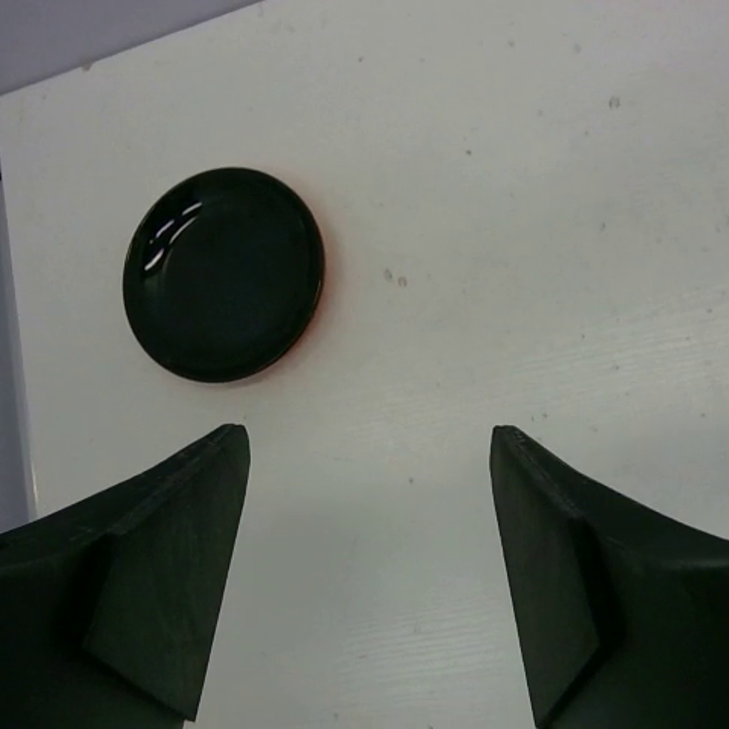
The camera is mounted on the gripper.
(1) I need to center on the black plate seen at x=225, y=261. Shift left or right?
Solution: left
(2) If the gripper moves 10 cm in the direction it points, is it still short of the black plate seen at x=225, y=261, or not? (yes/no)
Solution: Yes
